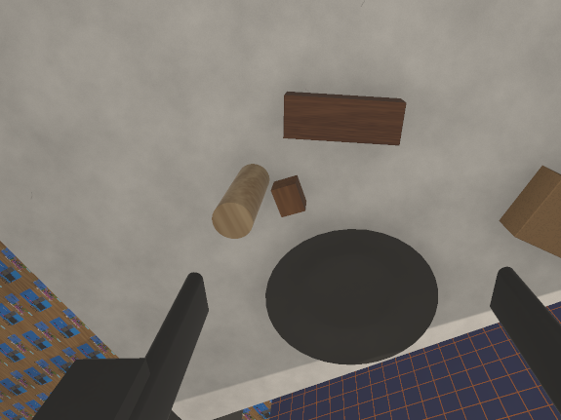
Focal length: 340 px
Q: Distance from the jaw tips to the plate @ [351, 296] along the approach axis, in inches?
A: About 8.7 inches along the axis.
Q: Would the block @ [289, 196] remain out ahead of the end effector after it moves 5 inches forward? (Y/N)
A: Y.
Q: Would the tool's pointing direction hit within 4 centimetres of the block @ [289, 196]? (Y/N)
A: N.
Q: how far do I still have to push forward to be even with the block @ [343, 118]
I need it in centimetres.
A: About 20.2 centimetres.
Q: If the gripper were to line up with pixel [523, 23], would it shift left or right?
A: Easy: right.
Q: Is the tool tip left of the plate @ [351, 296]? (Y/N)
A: Y.
